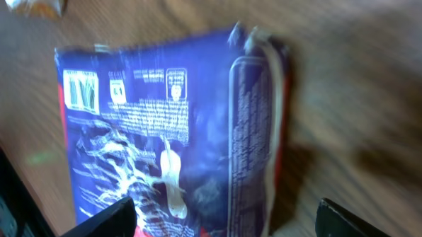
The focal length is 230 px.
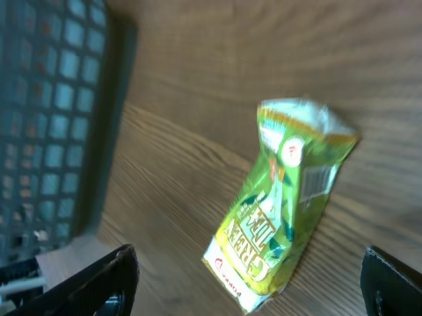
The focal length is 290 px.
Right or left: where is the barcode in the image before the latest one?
left
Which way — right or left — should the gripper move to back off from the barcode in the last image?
left
